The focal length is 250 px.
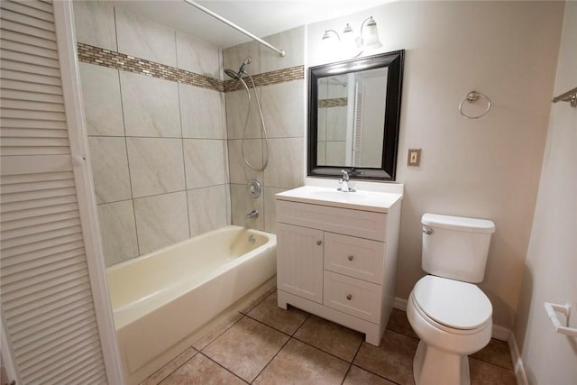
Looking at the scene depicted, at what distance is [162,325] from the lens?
135 cm

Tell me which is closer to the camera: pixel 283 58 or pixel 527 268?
pixel 527 268

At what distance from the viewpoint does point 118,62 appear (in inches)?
66.0

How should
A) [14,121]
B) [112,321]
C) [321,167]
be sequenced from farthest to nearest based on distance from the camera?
[321,167]
[112,321]
[14,121]

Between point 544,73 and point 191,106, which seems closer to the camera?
point 544,73

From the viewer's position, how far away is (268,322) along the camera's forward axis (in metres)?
1.74

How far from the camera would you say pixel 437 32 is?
4.91 ft

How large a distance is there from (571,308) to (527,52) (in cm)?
126

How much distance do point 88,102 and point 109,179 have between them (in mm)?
507

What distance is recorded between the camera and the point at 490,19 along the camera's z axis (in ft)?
4.46

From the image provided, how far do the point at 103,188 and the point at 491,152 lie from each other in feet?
8.12

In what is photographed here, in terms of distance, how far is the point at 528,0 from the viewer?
50.0 inches

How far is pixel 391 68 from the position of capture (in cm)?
163

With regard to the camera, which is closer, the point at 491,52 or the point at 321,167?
the point at 491,52

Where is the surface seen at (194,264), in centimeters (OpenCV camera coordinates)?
(-86, 66, 225)

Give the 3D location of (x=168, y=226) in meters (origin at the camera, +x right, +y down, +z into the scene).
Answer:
(-1.02, 0.29, 2.09)

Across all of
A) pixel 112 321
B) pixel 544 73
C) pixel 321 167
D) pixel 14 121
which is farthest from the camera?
pixel 321 167

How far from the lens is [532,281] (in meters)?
1.29

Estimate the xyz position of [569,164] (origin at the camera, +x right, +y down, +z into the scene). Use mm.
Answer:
(1176, -117, 1030)

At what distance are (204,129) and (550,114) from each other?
2.38m

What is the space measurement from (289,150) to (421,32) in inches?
47.3

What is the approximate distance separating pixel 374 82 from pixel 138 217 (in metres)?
2.00

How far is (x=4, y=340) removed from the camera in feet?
1.79
